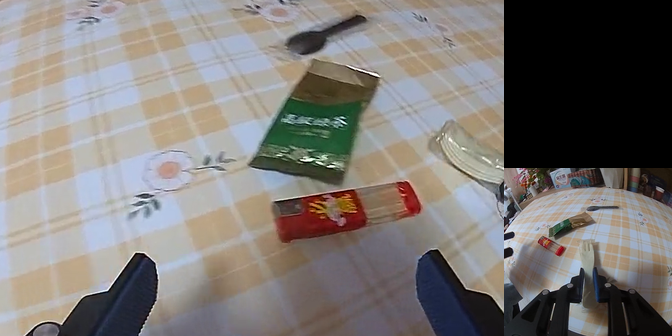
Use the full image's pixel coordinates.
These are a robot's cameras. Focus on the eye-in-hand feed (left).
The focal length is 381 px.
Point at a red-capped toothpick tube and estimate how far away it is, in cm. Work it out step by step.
Location: (346, 210)
Endpoints: (343, 189), (351, 230)
Apparent size = √((351 - 343)² + (230 - 189)²) = 42 px
Real size ≈ 2.3 cm
Distance = focal length · real size / apparent size = 381 · 2.3 / 42 = 20.9 cm
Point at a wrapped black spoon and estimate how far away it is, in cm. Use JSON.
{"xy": [327, 33], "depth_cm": 33.3}
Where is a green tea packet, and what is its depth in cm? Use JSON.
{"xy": [315, 131], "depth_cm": 22.9}
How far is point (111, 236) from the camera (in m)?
0.184
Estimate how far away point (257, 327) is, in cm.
16.2
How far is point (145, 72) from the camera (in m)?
0.275
